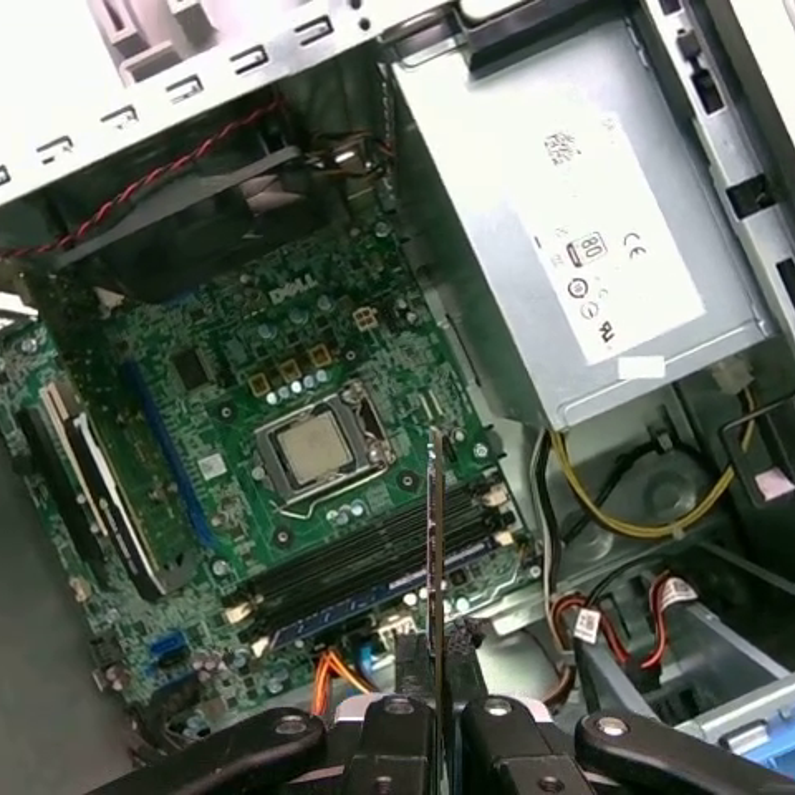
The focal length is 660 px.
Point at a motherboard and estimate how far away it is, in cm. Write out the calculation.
Pixel: (217, 443)
Edges: (48, 533), (459, 370)
Size in the image = √((459 − 48)² + (533 − 370)²) = 442 px
Real size ≈ 24.4 cm
Distance = focal length × real size / size in the image = 660 × 24.4 / 442 = 36.4 cm
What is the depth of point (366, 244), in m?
0.36
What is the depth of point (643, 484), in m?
0.37
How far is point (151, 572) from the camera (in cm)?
28.9
